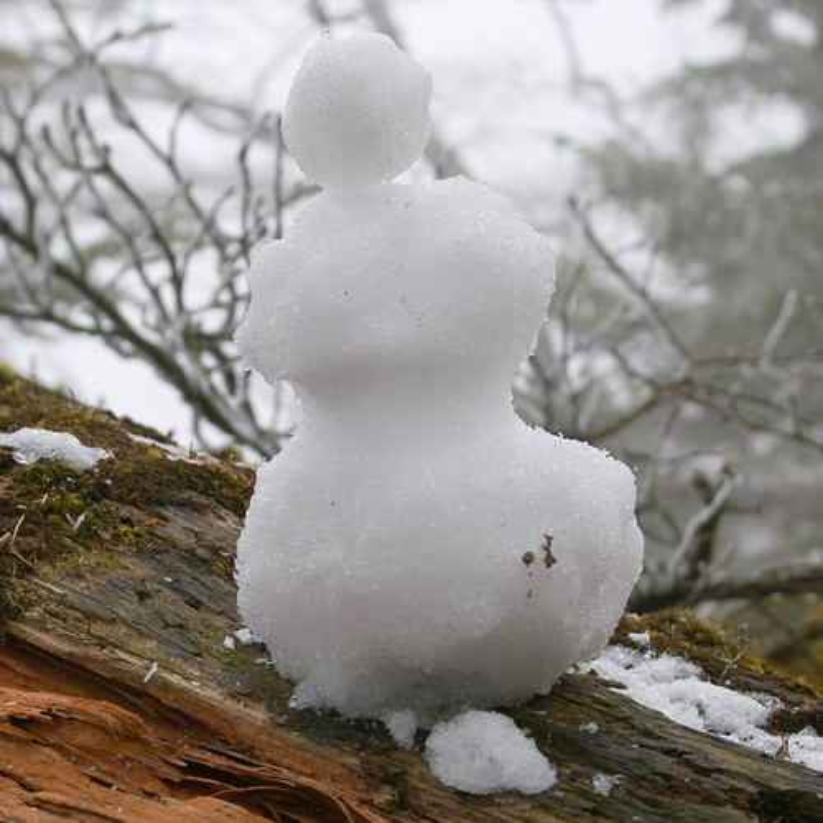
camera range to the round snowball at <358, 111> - 0.51 m
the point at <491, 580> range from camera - 0.49 m
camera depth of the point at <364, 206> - 0.52 m
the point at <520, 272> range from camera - 0.51 m
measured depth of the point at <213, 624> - 0.57 m
